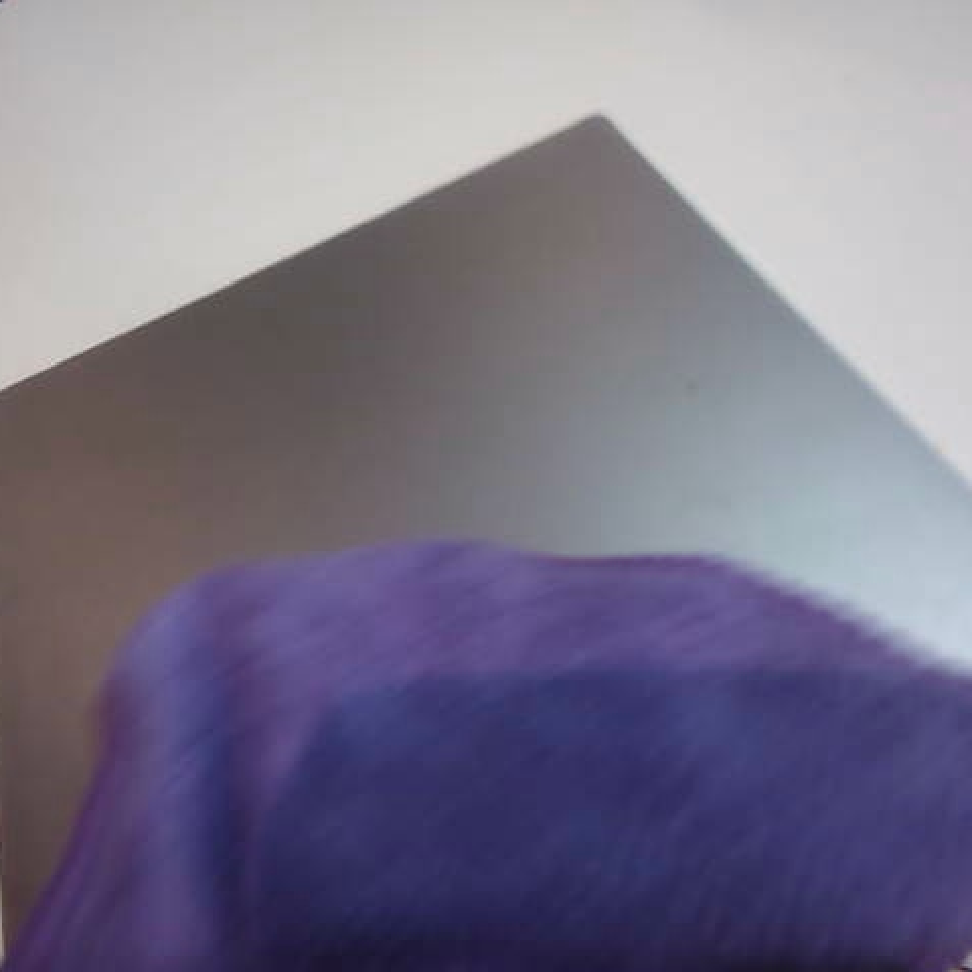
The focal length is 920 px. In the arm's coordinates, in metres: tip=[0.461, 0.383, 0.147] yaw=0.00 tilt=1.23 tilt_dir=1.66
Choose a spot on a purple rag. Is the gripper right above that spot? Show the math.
Purple rag: pixel (642, 738)
Spot straight below the gripper: (461, 969)
Gap right in the image ≈ 0.032 m
Gap up in the image ≈ 0.036 m
Image right, in the arm's axes = (cos(yaw), sin(yaw)) = (cos(0.00), sin(0.00)) = (1.000, 0.000)
Image up, in the arm's axes = (-sin(yaw), cos(yaw)) = (0.000, 1.000)
Move = gap right × image right + gap up × image up = 0.032 × (1.000, 0.000) + 0.036 × (0.000, 1.000) = (0.032, 0.036) m
New position = tip + move = (0.461, 0.383) + (0.032, 0.036) = (0.493, 0.419) m
Length of the move = √(0.032² + 0.036²) = 0.048 m
Lined up (within 0.02 m)? 0.048 ≥ 0.02, so no
